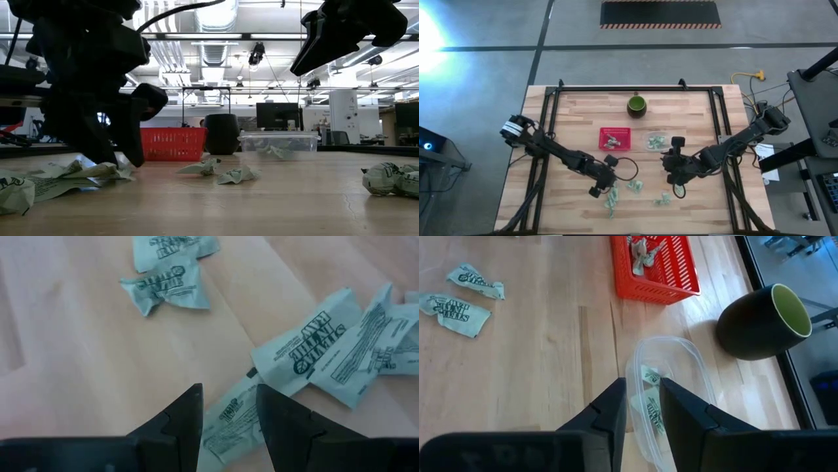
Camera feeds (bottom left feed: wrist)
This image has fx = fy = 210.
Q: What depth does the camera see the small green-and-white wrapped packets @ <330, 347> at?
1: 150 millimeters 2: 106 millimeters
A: 2
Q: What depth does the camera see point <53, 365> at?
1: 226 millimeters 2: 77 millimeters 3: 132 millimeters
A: 3
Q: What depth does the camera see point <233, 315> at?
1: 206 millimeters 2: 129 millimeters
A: 2
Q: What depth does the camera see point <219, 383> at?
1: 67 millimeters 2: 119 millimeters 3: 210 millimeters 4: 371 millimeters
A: 2
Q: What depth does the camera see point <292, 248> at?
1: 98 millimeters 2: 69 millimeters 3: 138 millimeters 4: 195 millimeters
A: 3
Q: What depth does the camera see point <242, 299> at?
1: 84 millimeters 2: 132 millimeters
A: 2
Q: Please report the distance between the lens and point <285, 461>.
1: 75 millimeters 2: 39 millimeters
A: 1
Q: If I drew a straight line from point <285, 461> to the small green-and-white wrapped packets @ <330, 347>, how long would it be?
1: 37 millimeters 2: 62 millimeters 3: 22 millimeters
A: 2
